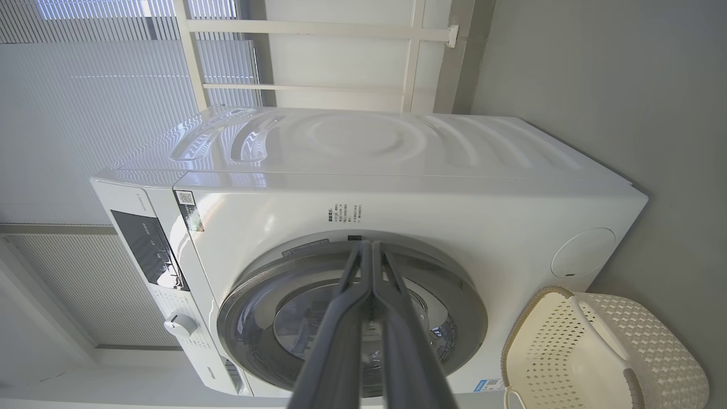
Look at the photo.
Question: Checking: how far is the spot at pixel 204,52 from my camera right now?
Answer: 96.8 cm.

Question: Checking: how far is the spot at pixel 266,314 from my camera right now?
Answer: 44.3 cm.

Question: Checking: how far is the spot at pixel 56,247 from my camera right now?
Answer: 133.8 cm.

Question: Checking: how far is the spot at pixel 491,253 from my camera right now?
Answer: 41.2 cm.

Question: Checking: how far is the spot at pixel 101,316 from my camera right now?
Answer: 160.4 cm.

